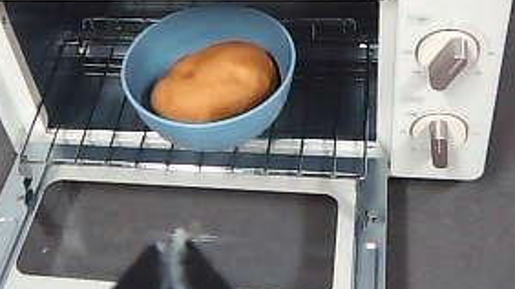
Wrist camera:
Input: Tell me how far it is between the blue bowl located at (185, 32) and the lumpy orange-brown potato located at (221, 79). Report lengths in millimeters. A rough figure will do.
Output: 61 millimetres
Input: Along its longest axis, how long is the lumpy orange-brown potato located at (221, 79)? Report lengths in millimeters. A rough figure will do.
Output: 89 millimetres
